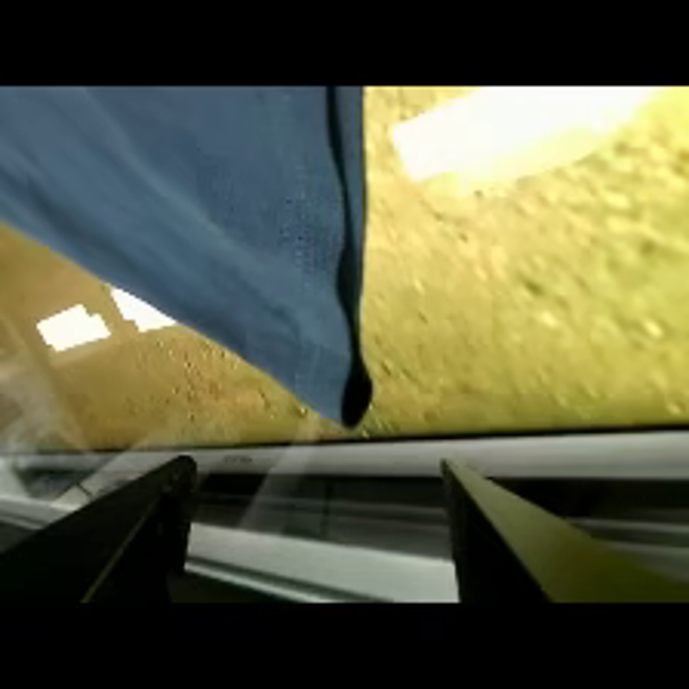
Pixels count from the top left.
1. Which is the more faraway one, point (342,167) or point (478,502)?
Point (342,167) is more distant.
2. When you look at this picture and think about how far things are from the camera, which would you say is nearer, point (407,139) or point (213,296)?
Should be point (407,139).
3. Quick sanity check: point (272,229) more than 4in out from the camera? Yes or no?
Yes.
4. What's the range from the camera to point (164,275), in inches?
Maybe 10.8in.
